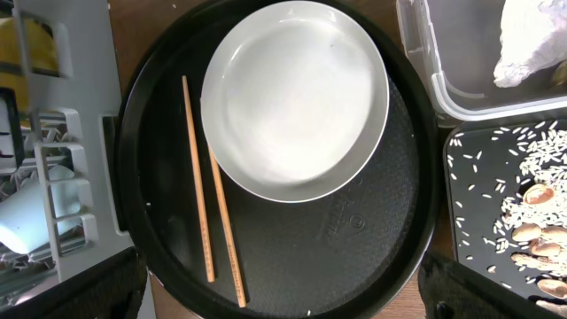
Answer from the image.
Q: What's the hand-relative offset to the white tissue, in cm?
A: right by 17.7, up by 7.8 and forward by 15.3
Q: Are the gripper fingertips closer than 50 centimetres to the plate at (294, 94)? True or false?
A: true
